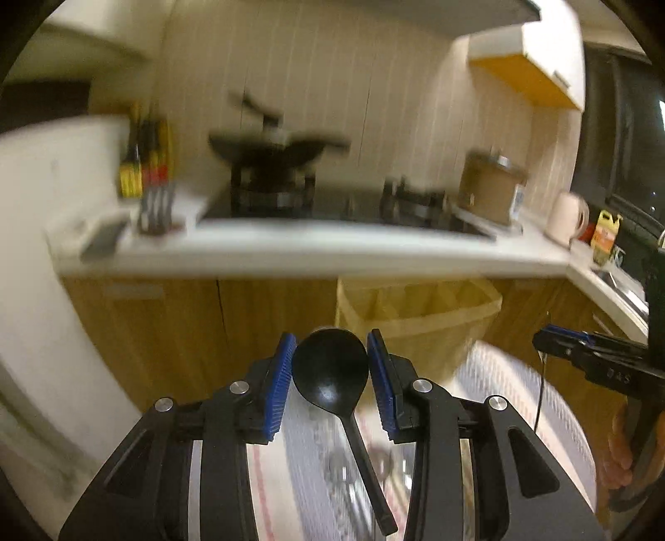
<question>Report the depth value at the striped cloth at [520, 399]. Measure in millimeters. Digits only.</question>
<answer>288</answer>
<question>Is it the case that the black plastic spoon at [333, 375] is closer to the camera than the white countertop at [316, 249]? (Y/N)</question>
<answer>Y</answer>
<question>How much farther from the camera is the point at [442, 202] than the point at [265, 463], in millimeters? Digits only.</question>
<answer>538</answer>
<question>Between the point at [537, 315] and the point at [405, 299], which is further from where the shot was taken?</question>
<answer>point at [537, 315]</answer>
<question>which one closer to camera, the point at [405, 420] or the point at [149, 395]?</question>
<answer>point at [405, 420]</answer>
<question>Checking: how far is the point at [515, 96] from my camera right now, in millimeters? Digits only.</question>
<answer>812</answer>
